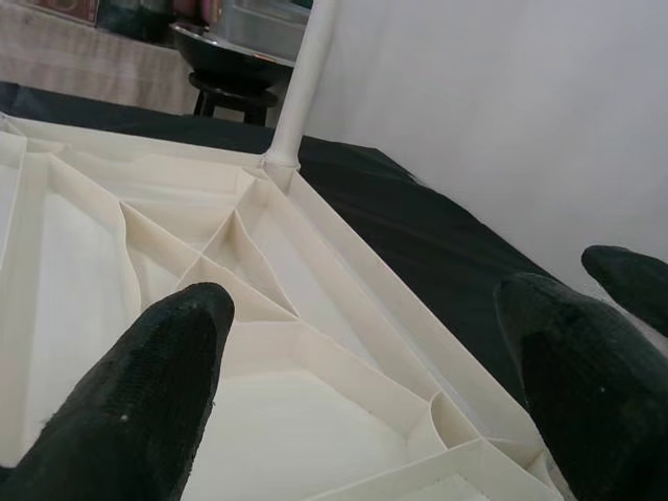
Prompt: How far is the spot at pixel (611, 324) from where the picture was taken, in centimetres? Return JSON.
Response: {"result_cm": 7.0}

Prompt: Guess how far the spot at pixel (219, 296) is from the lens. Measure in centimetres. Return JSON.
Response: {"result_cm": 9.4}

Prompt: dist the spot at pixel (164, 284) to the spot at pixel (191, 310), in centimetres? Return JSON.
Response: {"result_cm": 19.9}

Prompt: Between the spot at pixel (164, 284) and the spot at pixel (652, 381), which is at greater depth? Return JSON.
Response: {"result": "spot at pixel (164, 284)"}

